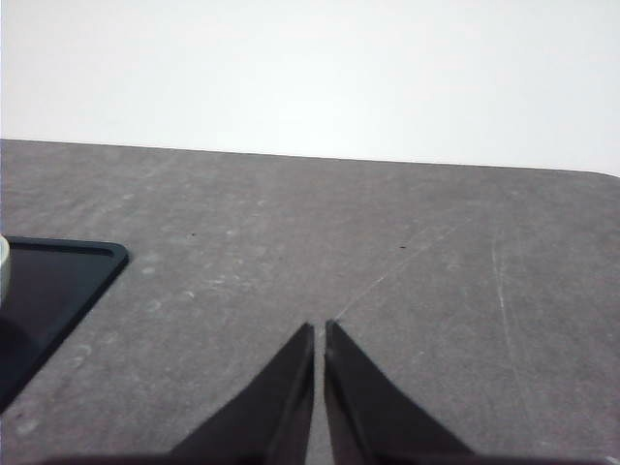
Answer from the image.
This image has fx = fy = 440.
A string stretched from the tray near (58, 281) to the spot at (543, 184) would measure 0.636 meters.
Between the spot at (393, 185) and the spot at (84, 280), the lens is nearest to the spot at (84, 280).
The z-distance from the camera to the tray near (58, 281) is 0.378 meters.
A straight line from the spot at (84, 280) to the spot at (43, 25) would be 0.494 meters long.
